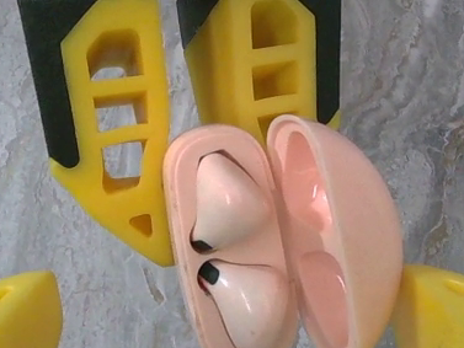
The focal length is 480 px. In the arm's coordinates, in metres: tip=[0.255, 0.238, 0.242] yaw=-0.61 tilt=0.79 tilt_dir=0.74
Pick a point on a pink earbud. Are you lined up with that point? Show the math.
Pink earbud: pixel (249, 293)
Spot straight below the gripper: (224, 290)
Gap right in the image ≈ 0.003 m
Gap up in the image ≈ 0.000 m
Image right, in the arm's axes = (cos(yaw), sin(yaw)) = (cos(-0.61), sin(-0.61)) = (0.820, -0.573)
Image up, in the arm's axes = (-sin(yaw), cos(yaw)) = (0.573, 0.820)
Move = gap right × image right + gap up × image up = 0.003 × (0.820, -0.573) + 0.000 × (0.573, 0.820) = (0.002, -0.002) m
New position = tip + move = (0.255, 0.238) + (0.002, -0.002) = (0.257, 0.236) m
Distance to move = √(0.002² + (-0.002)²) = 0.003 m
Lined up (within 0.02 m)? 0.003 < 0.02, so yes
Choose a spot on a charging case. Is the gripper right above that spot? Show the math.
Charging case: pixel (334, 242)
Spot straight below the gripper: (224, 290)
Gap right in the image ≈ 0.015 m
Gap up in the image ≈ 0.008 m
Image right, in the arm's axes = (cos(yaw), sin(yaw)) = (cos(-0.61), sin(-0.61)) = (0.820, -0.573)
Image up, in the arm's axes = (-sin(yaw), cos(yaw)) = (0.573, 0.820)
Move = gap right × image right + gap up × image up = 0.015 × (0.820, -0.573) + 0.008 × (0.573, 0.820) = (0.017, -0.002) m
New position = tip + move = (0.255, 0.238) + (0.017, -0.002) = (0.272, 0.236) m
Distance to move = √(0.017² + (-0.002)²) = 0.017 m
Lined up (within 0.02 m)? 0.017 < 0.02, so yes
